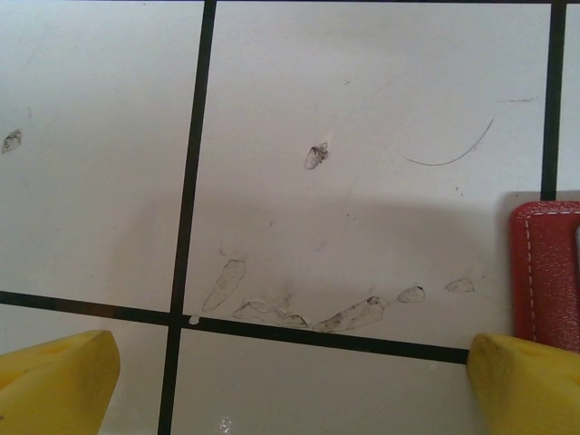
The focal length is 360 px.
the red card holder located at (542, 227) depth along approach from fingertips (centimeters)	1.1
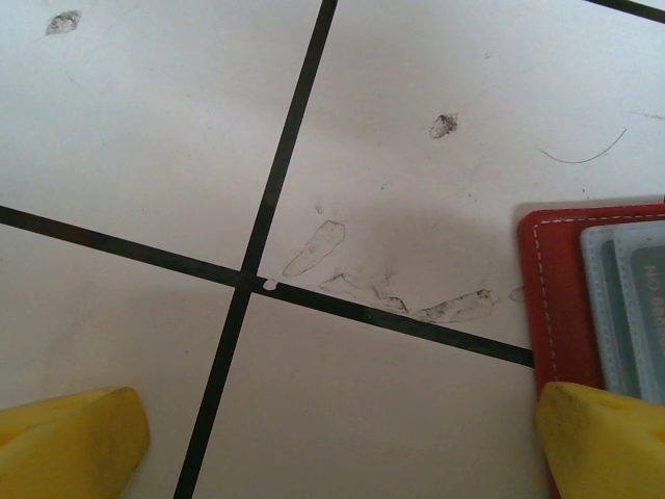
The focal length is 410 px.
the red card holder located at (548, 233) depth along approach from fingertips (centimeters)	2.3
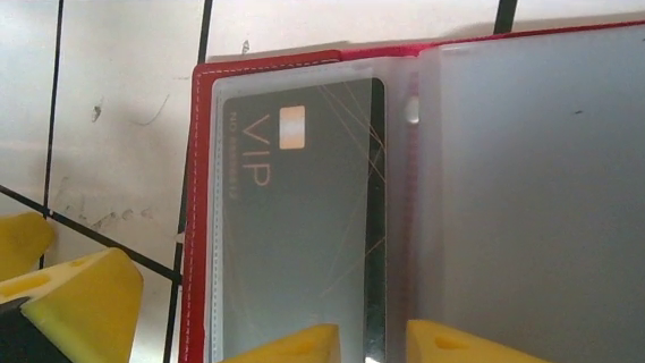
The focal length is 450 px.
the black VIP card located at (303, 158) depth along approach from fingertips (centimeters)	4.2
